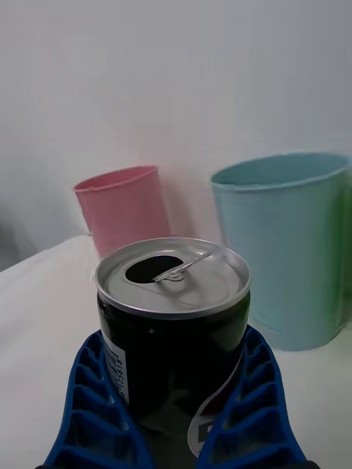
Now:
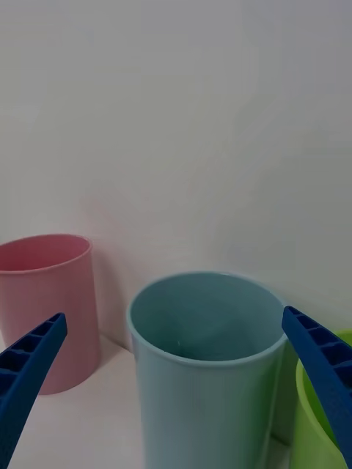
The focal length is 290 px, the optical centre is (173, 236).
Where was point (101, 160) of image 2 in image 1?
[154, 87]
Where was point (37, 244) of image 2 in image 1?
[109, 179]
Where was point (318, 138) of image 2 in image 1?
out of view
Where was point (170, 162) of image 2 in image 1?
[219, 65]
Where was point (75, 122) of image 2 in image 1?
[125, 59]
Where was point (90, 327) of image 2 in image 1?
[167, 238]
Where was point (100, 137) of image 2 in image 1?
[150, 66]
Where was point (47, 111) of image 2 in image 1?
[97, 59]
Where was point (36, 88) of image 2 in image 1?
[84, 40]
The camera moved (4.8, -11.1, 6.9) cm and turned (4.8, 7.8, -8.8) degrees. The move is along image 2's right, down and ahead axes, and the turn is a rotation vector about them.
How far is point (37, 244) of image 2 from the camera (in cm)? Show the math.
Match in image 1: (109, 179)
Lens distortion: small
Without the rotation = (109, 179) rotated by (-4.8, -7.8, 8.8) degrees = (75, 190)
Parallax in y = 190 - 244 = -54 px
Pixels from centre = 190 - 236 = -46 px
Depth = (focal length * move down - pixels from centre * move ahead) / parallax = (290 * (-11.1) - (-46) * 6.9) / (-54) = (-3219 - (-317.4)) / (-54) = -2901.6 / (-54) = 53.7 cm
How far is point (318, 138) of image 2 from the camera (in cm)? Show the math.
Match in image 1: out of view, so can't triangulate
Depth by eye: about 27.3 cm
